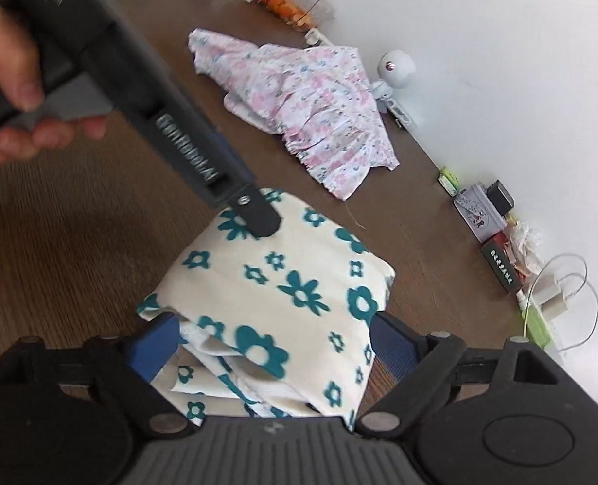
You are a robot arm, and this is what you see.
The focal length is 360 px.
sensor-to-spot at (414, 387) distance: 71 mm
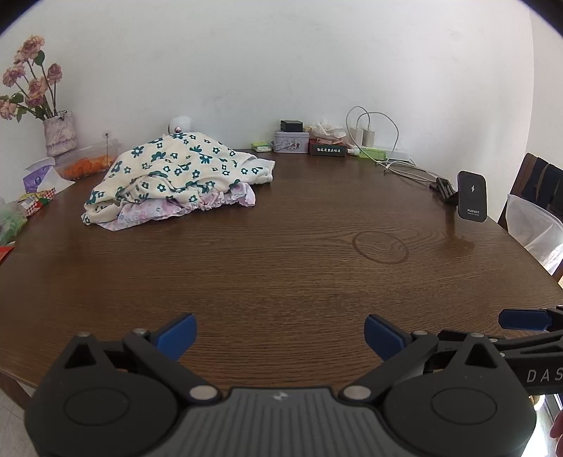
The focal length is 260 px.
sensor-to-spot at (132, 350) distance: 75 mm
